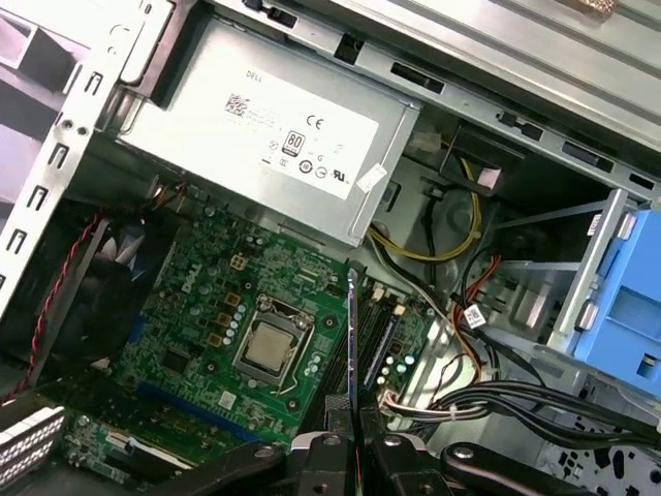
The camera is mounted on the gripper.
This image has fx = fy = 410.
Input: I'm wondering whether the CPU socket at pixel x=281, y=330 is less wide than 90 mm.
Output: yes
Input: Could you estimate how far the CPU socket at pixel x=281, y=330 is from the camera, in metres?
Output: From the lens, the CPU socket at pixel x=281, y=330 is about 0.338 m away.
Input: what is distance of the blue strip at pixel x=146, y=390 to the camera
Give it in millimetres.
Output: The depth of the blue strip at pixel x=146, y=390 is 333 mm.
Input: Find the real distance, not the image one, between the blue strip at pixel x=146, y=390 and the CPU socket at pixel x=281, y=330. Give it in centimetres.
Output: The 3D distance between the blue strip at pixel x=146, y=390 and the CPU socket at pixel x=281, y=330 comes to 12.1 cm.
